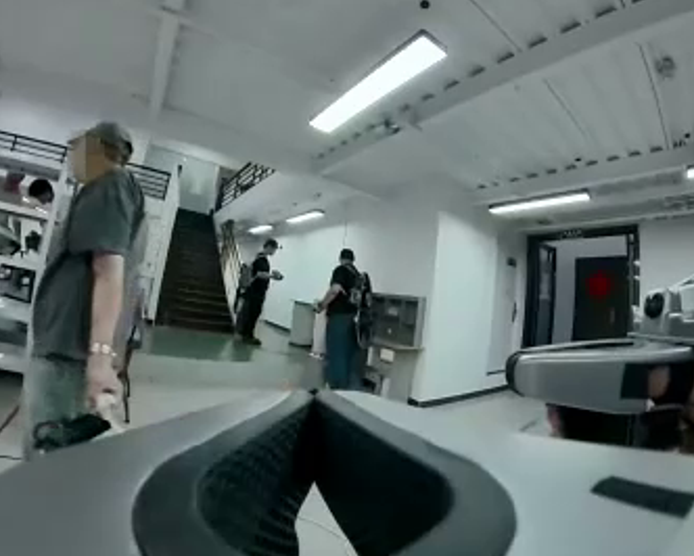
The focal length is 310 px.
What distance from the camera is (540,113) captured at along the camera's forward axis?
2.317m

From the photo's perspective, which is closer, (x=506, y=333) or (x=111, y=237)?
(x=111, y=237)

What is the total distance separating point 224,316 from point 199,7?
4274 mm

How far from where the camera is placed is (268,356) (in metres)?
3.971

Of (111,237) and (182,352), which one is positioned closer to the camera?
(111,237)

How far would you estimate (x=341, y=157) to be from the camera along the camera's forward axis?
131.08 inches

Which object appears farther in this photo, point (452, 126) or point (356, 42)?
point (452, 126)

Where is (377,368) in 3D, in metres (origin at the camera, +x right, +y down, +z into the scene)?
(0.368, 1.087, 3.745)

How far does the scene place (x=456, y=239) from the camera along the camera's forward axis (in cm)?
403.5

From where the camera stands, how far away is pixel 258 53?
1775mm

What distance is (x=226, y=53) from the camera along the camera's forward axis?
194.2cm

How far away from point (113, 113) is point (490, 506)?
3731 millimetres

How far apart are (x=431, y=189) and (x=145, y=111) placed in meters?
3.509

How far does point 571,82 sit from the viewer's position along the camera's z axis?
6.091 feet

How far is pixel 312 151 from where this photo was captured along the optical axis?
143.93 inches

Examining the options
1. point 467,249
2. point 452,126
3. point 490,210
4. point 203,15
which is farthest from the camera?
point 467,249

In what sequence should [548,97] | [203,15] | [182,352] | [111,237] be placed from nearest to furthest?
1. [111,237]
2. [203,15]
3. [548,97]
4. [182,352]

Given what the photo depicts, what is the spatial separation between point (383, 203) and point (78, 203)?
412.5cm

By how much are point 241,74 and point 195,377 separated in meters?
3.058

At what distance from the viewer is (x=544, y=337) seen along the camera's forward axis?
5.379 m

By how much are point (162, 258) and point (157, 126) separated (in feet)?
7.630

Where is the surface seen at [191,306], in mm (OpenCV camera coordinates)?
(-2438, 489, 4606)

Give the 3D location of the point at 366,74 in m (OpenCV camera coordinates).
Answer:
(0.141, -1.183, 1.614)
